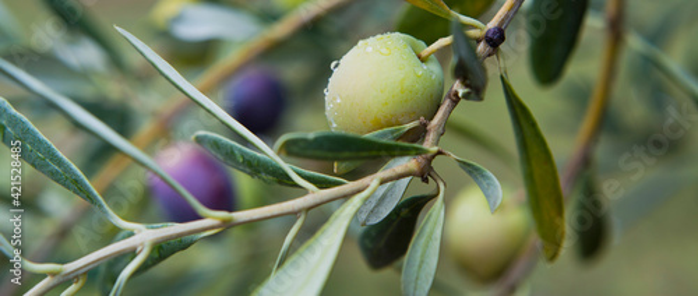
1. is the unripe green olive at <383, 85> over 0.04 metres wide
No.
